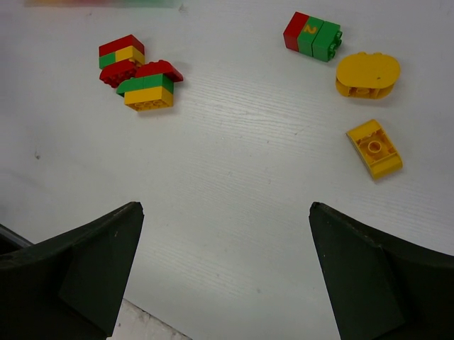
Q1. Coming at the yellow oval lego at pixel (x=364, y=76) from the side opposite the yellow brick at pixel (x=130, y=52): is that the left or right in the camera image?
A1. Right

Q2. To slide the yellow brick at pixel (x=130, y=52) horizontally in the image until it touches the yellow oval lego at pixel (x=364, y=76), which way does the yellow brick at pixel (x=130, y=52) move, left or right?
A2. Right

